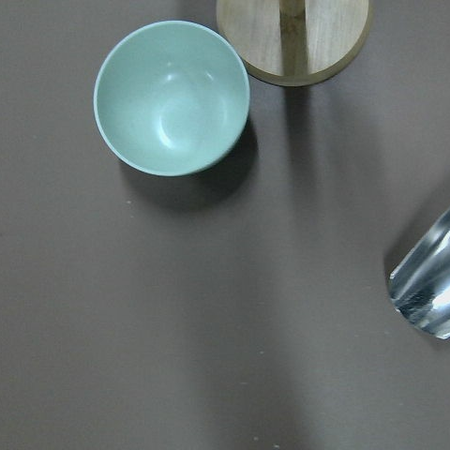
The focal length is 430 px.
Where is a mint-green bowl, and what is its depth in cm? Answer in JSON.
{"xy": [172, 91], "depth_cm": 41.2}
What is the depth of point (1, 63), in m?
0.438
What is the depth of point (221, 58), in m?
0.382
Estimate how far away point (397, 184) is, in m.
0.401
